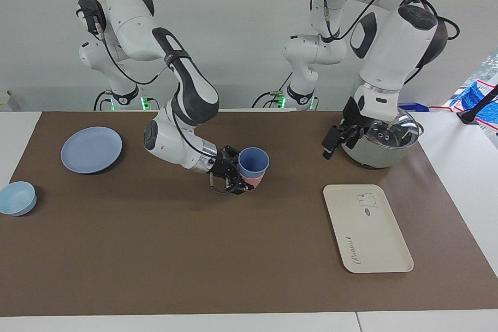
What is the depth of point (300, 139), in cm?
116.1
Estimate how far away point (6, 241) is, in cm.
88.7
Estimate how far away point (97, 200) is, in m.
0.979
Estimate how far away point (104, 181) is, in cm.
102.2
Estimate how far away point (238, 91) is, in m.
1.953
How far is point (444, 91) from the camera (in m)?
2.029
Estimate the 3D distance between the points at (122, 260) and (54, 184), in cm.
39.9
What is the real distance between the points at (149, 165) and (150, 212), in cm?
19.6
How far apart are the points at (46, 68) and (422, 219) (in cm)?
206.2
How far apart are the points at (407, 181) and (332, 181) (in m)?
0.285
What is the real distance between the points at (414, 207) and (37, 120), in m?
1.506
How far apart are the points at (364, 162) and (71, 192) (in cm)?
107.0
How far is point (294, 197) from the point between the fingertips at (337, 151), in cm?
30.2
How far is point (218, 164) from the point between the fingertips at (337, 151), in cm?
31.2
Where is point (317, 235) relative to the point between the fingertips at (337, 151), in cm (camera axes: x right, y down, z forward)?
1.4, 26.3, 18.2
